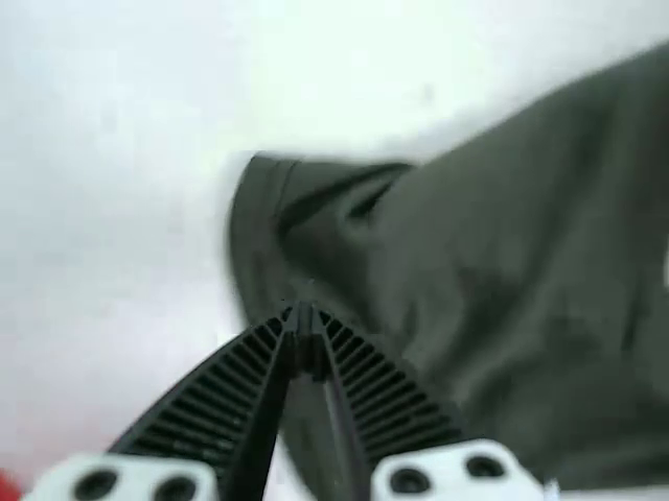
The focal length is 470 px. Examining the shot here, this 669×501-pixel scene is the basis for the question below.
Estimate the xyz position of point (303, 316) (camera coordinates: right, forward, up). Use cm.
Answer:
(-0.8, 12.2, -1.7)

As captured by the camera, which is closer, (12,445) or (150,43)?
(150,43)

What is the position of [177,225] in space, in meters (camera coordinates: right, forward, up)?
(-0.065, 0.197, 0.010)

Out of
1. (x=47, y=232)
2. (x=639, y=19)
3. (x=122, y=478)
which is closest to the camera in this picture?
(x=122, y=478)

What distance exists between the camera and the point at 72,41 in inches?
7.40

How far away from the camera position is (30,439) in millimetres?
221

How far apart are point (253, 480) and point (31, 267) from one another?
0.169 meters

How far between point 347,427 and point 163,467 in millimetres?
32

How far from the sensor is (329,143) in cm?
18.5

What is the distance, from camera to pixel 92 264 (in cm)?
20.3

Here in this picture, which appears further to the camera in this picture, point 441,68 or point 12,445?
point 12,445

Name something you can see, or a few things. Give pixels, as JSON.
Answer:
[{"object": "dark shirt", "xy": [502, 272]}]

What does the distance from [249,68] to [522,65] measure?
0.102m

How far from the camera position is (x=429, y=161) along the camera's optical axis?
182 mm

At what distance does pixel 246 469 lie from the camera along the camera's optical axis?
3.29 inches

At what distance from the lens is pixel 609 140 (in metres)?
0.169

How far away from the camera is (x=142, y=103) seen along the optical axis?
18.9 centimetres

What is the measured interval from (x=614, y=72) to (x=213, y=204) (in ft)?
0.514
